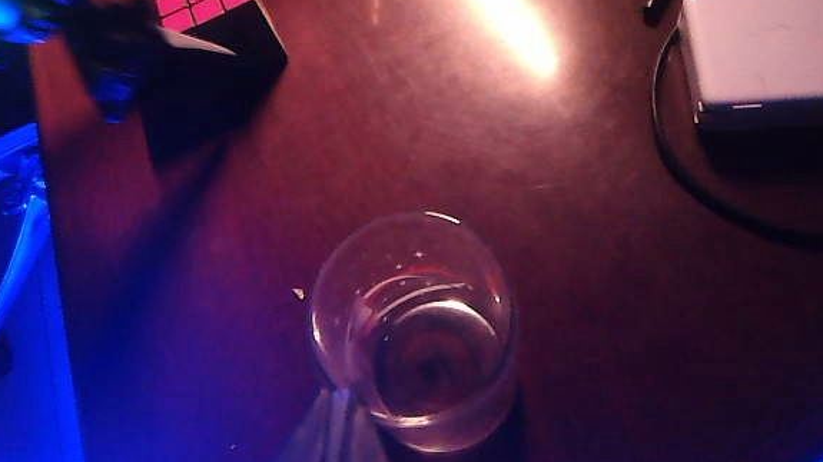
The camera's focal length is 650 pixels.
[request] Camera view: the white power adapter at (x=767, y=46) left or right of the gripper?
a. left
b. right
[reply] b
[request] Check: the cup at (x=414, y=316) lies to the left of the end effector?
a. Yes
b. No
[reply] b
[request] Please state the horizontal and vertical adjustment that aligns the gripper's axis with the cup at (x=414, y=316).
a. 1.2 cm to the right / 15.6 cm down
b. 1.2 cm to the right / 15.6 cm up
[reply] a
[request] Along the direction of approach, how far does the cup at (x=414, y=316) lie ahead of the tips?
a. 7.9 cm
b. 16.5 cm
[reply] b
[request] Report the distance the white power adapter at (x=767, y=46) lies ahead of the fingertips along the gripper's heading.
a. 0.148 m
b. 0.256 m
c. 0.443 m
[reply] b
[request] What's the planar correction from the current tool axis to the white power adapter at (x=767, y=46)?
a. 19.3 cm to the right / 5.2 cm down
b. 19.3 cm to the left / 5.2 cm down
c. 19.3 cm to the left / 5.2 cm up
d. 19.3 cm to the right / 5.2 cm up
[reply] a
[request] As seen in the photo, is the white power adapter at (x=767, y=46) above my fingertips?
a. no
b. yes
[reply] b
